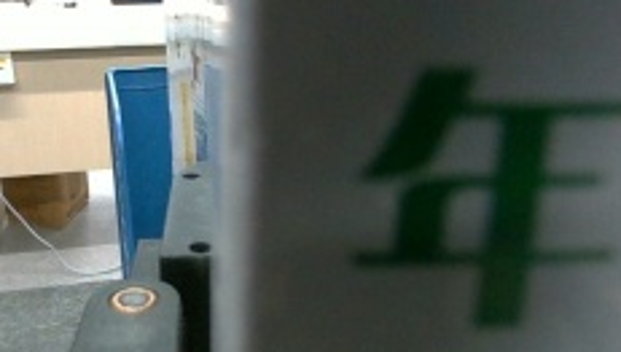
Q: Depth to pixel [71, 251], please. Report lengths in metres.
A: 1.75 m
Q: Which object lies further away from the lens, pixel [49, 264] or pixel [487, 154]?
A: pixel [49, 264]
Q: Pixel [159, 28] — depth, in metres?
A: 1.41 m
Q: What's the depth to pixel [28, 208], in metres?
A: 1.80 m
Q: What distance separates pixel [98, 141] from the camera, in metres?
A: 1.52 m
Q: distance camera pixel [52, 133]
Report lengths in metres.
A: 1.47 m
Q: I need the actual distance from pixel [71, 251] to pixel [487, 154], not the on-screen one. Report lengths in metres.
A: 1.88 m
